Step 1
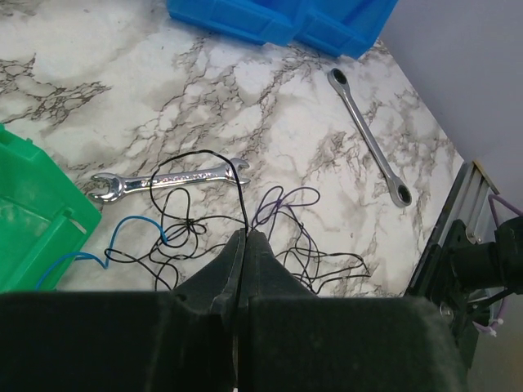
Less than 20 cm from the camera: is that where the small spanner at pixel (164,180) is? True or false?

false

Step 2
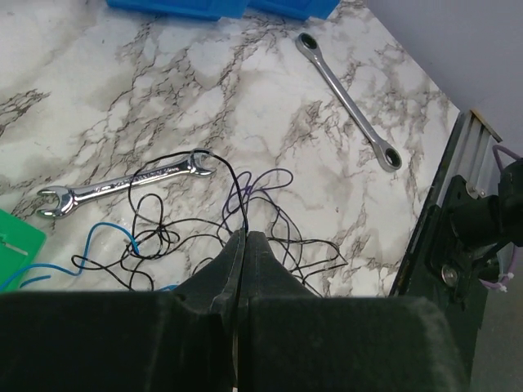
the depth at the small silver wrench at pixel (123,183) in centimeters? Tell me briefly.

Maybe 26.3 cm.

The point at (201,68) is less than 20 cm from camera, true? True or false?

false

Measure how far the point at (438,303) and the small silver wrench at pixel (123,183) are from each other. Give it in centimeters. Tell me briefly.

About 38.2 cm, straight-line.

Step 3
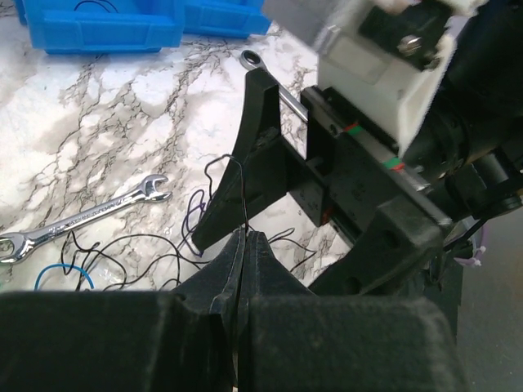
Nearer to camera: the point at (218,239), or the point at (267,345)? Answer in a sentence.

The point at (267,345) is closer.

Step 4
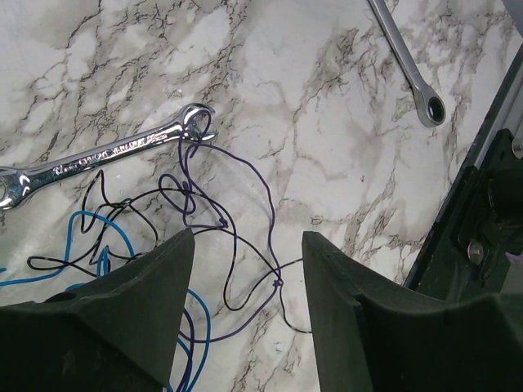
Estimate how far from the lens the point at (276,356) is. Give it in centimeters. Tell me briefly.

Depth: 24.9 cm.

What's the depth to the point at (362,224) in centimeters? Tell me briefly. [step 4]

30.3 cm, roughly.

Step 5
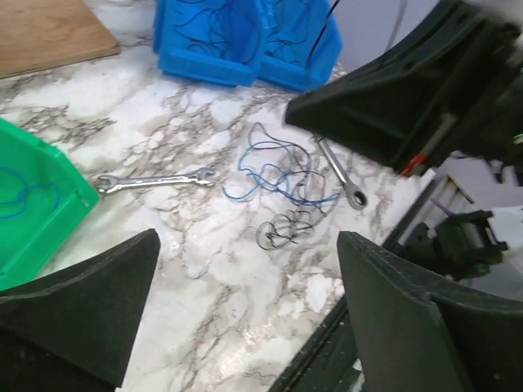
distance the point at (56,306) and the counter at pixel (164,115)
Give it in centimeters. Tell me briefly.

Straight line: 42.4 cm.

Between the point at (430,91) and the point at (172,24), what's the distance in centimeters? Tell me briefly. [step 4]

Estimated: 28.0 cm.

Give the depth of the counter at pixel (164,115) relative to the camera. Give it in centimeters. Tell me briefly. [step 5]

Depth: 46.0 cm.

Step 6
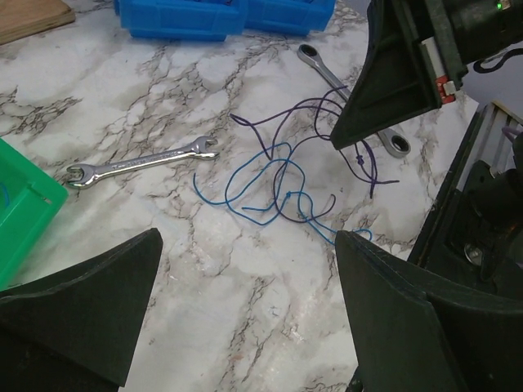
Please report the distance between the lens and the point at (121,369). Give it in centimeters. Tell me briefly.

10.6 cm, roughly.

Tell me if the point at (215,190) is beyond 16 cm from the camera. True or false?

true

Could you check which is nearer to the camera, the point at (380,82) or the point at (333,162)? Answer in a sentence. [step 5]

The point at (380,82) is the nearer one.

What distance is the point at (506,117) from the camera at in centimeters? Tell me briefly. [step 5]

Roughly 19.1 cm from the viewpoint.

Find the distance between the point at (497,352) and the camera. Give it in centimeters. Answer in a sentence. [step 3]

It's 40.9 cm away.

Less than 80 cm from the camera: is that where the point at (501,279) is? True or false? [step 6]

true

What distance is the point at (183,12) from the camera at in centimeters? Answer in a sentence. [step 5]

The point at (183,12) sits about 57.4 cm away.

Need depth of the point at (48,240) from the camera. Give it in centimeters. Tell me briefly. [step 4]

18.6 cm or so.

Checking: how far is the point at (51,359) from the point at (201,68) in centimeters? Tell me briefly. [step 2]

Somewhere around 36.2 cm.

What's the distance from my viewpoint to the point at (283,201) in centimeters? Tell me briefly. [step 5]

48.9 cm or so.

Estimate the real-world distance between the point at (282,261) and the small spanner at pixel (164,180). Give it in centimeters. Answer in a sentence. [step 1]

It's about 13.7 cm.

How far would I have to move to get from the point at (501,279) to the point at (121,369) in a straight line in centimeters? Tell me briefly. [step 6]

About 44.5 cm, straight-line.

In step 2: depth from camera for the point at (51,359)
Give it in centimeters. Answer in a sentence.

I'd say 2.9 cm.

